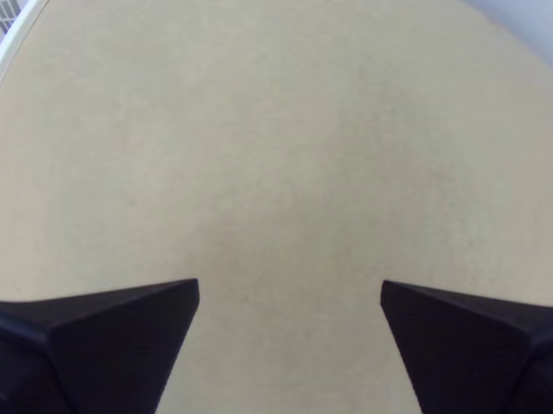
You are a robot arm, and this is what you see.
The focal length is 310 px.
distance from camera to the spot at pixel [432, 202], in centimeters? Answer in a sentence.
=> The distance from the camera to the spot at pixel [432, 202] is 24.4 centimeters.
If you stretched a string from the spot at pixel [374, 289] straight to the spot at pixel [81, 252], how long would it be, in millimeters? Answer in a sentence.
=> The vector from the spot at pixel [374, 289] to the spot at pixel [81, 252] has a length of 215 millimeters.
